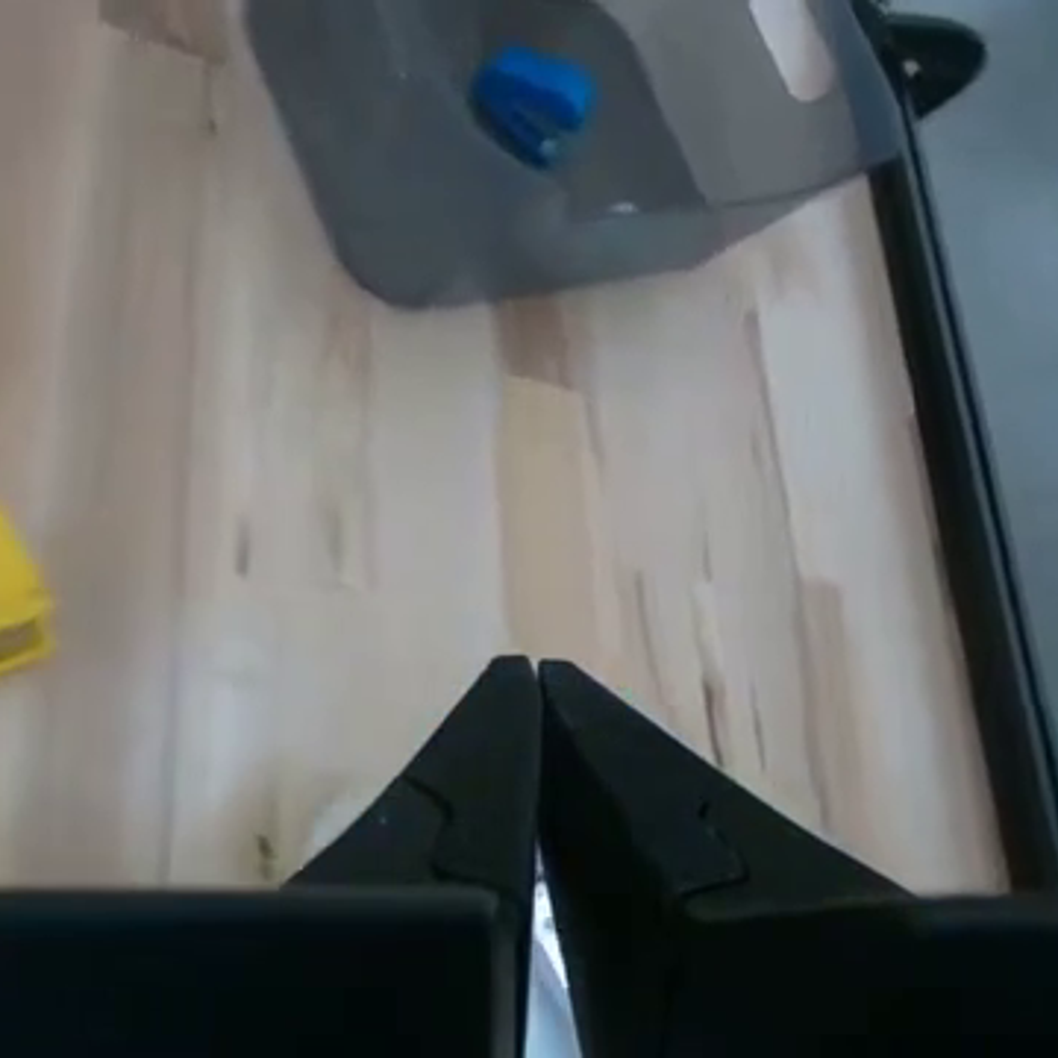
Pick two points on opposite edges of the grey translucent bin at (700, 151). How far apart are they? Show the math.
Actual size ≈ 19.9 cm
Edge pixels: (295, 154), (894, 154)
Apparent size = 894 − 295 = 599 px
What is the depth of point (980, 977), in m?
0.035
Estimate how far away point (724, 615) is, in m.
0.333
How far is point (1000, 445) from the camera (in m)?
2.206
